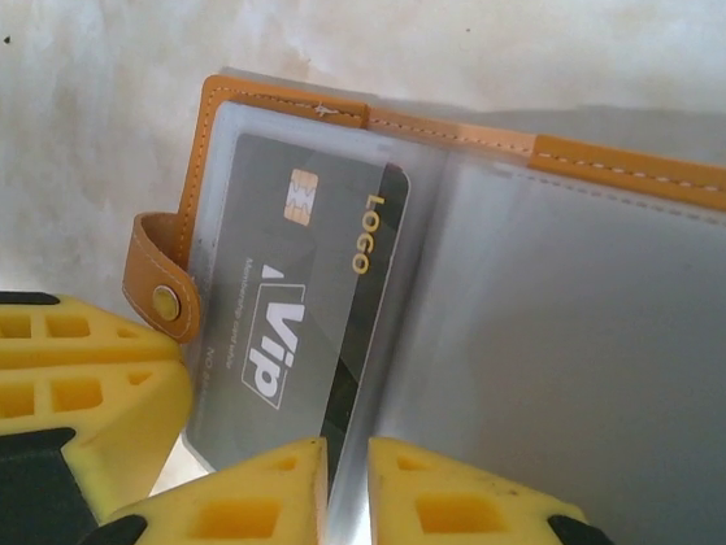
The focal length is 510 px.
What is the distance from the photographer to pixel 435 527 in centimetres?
7.3

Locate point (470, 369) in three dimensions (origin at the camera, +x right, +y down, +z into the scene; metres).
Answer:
(0.020, 0.018, 0.097)

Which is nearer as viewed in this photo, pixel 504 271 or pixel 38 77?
pixel 504 271

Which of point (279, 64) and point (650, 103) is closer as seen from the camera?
point (650, 103)

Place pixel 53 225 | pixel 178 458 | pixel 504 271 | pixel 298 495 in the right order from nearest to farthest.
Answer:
pixel 298 495
pixel 504 271
pixel 178 458
pixel 53 225

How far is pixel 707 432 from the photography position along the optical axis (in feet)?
0.253

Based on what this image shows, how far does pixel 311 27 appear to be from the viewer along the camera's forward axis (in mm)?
125

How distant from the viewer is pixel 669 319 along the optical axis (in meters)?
0.079

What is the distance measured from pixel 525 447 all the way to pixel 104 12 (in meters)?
0.198

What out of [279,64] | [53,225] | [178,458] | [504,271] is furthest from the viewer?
[53,225]

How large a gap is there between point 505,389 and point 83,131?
18.4 cm

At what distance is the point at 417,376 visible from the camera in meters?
0.103

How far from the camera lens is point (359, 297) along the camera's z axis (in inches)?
3.93

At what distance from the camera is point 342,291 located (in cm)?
10.2

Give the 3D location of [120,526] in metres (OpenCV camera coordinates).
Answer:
(-0.030, 0.031, 0.061)

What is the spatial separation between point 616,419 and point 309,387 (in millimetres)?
58

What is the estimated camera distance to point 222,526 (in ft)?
0.235

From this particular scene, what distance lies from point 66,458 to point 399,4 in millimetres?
115

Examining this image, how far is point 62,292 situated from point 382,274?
0.562 feet

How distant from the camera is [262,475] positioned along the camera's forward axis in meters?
0.075

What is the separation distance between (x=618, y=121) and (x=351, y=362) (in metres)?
0.065

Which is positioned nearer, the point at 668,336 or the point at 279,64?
the point at 668,336

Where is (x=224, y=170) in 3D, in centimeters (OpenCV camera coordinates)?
(-3.4, -2.5, 12.5)
